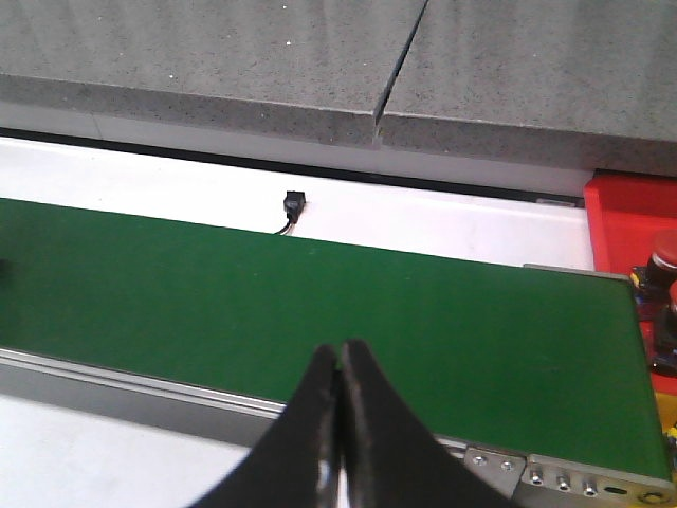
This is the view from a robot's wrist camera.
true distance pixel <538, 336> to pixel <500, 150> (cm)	22.8
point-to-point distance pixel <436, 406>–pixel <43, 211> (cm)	38.2
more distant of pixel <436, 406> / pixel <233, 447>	pixel <233, 447>
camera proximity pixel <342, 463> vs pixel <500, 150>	pixel <342, 463>
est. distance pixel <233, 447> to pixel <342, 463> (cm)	31.3
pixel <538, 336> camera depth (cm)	35.4
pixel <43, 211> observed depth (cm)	47.4
